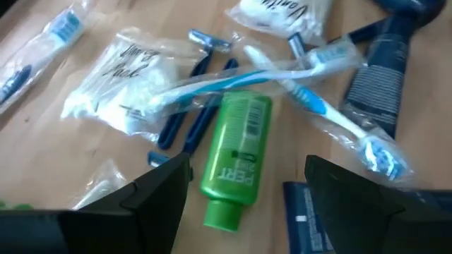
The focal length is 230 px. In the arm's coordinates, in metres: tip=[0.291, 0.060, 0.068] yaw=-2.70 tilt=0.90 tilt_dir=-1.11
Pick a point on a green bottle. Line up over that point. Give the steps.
Green bottle: pixel (236, 159)
Spot straight below the gripper: (245, 192)
Offset right in the image: about -0.005 m
Offset up in the image: about 0.019 m
Image right, in the arm's axes = (cos(yaw), sin(yaw)) = (cos(-2.70), sin(-2.70)) = (-0.904, -0.427)
Image up, in the arm's axes = (-sin(yaw), cos(yaw)) = (0.427, -0.904)
Move = offset right * image right + offset up * image up = -0.005 * (-0.904, -0.427) + 0.019 * (0.427, -0.904) = (0.013, -0.015) m
Goal = tip + move = (0.291, 0.060) + (0.013, -0.015) = (0.304, 0.045) m
Length of the move = sqrt(0.013^2 + (-0.015)^2) = 0.01985 m
Lined up to begin with (within 0.02 m)? 0.01985 < 0.02, so yes
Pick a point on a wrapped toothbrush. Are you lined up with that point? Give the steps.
Wrapped toothbrush: pixel (310, 99)
Spot straight below the gripper: (245, 192)
Offset right in the image: about 0.054 m
Offset up in the image: about 0.074 m
Image right, in the arm's axes = (cos(yaw), sin(yaw)) = (cos(-2.70), sin(-2.70)) = (-0.904, -0.427)
Image up, in the arm's axes = (-sin(yaw), cos(yaw)) = (0.427, -0.904)
Move = offset right * image right + offset up * image up = 0.054 * (-0.904, -0.427) + 0.074 * (0.427, -0.904) = (-0.017, -0.090) m
Goal = tip + move = (0.291, 0.060) + (-0.017, -0.090) = (0.274, -0.030) m
Length of the move = sqrt((-0.017)^2 + (-0.090)^2) = 0.092 m
Lined up (within 0.02 m)? 0.092 >= 0.02, so no
